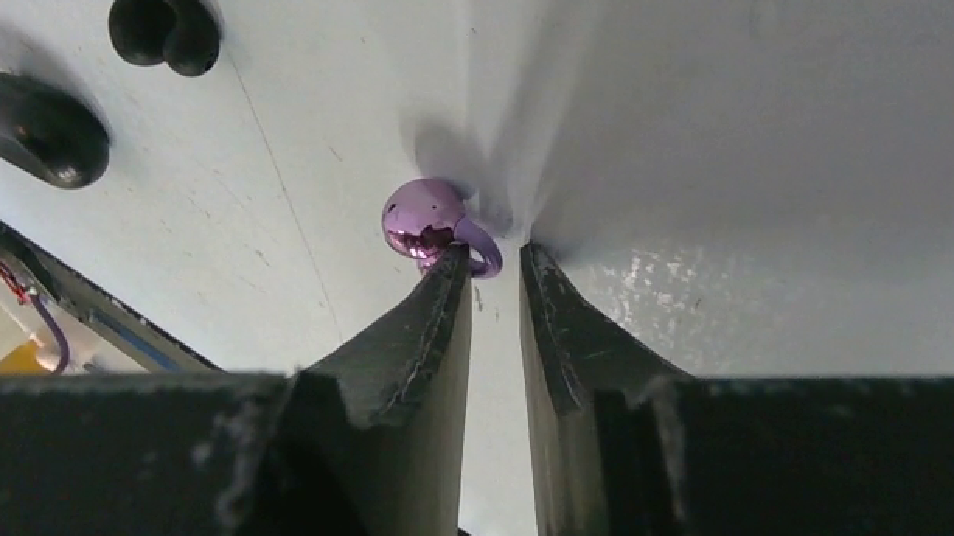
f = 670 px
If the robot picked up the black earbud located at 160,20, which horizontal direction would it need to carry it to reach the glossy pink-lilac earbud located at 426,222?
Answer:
right
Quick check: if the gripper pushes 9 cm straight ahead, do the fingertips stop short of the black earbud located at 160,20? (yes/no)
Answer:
no
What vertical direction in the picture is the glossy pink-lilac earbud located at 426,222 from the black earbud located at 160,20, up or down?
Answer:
down
